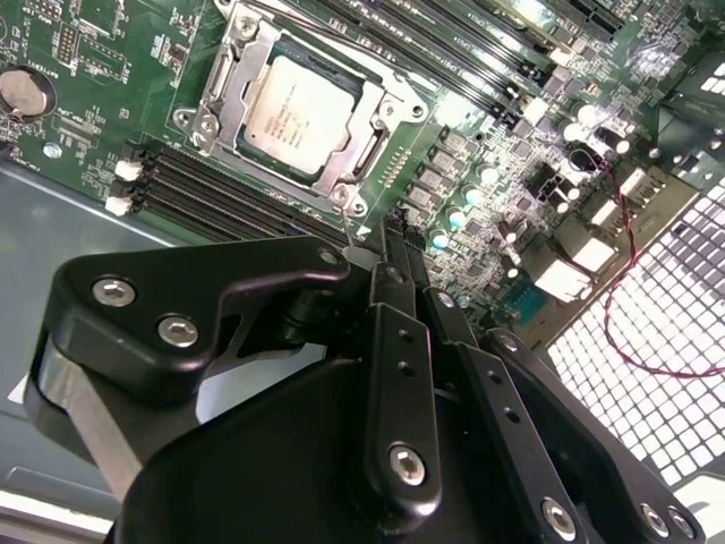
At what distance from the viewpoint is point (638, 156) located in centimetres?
21.2

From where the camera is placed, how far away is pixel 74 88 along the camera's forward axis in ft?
0.667

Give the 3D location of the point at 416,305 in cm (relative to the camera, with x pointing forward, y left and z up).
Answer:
(12.6, -1.5, -1.0)

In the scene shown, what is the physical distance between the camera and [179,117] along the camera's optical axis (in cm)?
21.0

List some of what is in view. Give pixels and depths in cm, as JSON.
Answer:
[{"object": "cpu cover", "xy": [385, 119], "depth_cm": 20.3}]

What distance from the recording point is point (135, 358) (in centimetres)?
6.6

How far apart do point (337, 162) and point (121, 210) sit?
107 millimetres

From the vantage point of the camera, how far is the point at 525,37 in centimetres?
18.7

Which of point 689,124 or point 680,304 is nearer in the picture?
point 680,304

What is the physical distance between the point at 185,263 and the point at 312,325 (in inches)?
1.39

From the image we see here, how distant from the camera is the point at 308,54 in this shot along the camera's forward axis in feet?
0.627

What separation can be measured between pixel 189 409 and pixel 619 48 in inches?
8.60

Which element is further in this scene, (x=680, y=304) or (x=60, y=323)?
(x=680, y=304)

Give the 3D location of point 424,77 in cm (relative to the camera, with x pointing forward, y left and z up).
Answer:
(19.7, -2.8, 8.5)

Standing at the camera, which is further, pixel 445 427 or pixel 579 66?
pixel 579 66

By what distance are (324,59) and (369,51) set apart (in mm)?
20

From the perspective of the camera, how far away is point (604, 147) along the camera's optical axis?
213mm

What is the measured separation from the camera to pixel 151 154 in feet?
0.677
